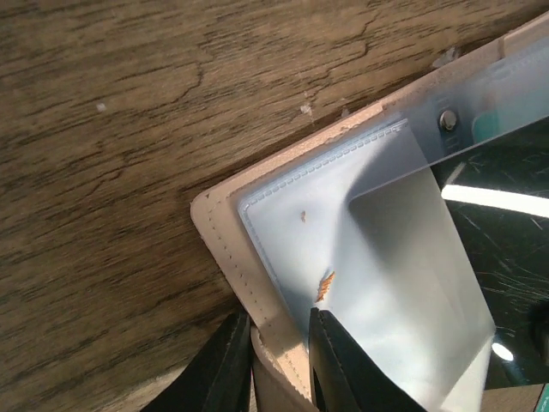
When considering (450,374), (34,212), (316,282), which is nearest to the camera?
(34,212)

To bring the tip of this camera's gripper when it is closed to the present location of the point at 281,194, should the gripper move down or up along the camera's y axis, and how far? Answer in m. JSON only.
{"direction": "up", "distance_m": 0.038}

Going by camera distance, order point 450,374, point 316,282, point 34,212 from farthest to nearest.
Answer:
point 450,374
point 316,282
point 34,212

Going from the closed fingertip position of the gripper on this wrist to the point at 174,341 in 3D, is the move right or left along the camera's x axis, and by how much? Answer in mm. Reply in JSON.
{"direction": "left", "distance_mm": 29}

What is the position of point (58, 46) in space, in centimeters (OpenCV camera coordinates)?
(-4.4, -3.2, 6.6)

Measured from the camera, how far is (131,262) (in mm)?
81

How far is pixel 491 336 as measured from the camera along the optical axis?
118 millimetres

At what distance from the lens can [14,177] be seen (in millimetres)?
69

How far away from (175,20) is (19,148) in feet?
0.138

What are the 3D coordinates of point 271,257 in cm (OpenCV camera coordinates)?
(-0.2, 1.3, 9.0)

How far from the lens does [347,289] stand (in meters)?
0.099

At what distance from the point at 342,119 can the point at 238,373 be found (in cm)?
6.8

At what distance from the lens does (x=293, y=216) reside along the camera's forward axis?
0.291ft

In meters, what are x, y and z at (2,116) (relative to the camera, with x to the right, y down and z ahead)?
(-0.054, -0.018, 0.066)

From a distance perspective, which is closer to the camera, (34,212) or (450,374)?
(34,212)

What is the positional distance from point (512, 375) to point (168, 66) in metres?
0.153

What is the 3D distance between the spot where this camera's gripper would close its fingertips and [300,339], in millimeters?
8

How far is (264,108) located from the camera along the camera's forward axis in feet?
0.274

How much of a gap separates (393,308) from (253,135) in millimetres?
69

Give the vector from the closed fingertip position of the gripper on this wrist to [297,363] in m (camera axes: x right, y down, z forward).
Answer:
(0.005, 0.012, 0.005)

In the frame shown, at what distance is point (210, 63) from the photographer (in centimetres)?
7.7

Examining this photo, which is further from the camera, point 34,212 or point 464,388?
point 464,388

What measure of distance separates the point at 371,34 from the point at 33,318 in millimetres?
109

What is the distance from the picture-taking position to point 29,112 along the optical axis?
0.067 metres

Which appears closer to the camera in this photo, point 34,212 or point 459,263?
point 34,212

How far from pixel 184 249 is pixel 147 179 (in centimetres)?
2.0

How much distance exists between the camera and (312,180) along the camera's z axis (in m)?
0.088
